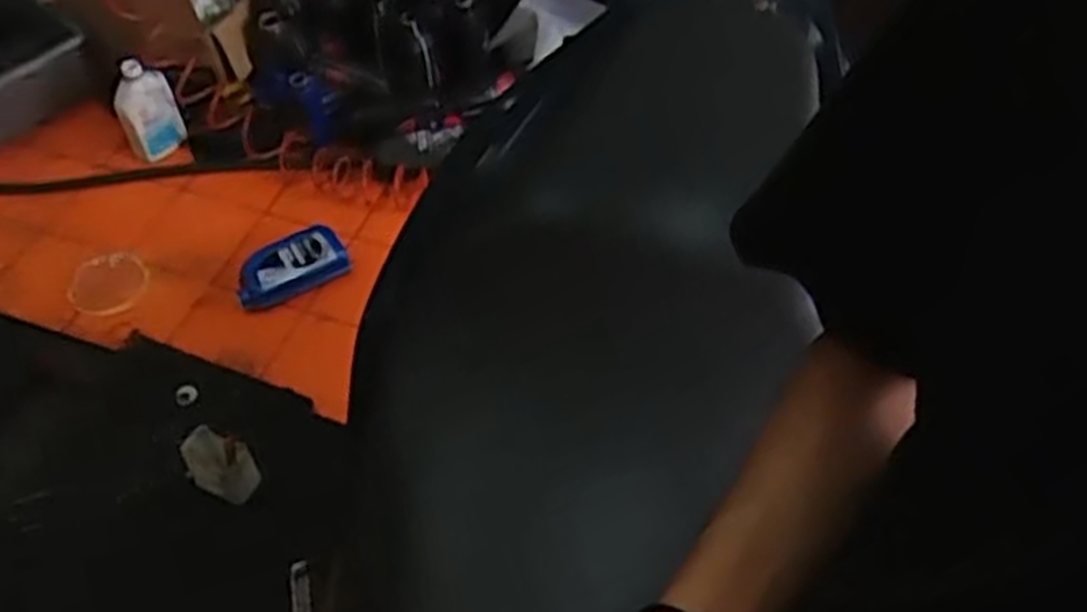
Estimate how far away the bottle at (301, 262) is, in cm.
191.4
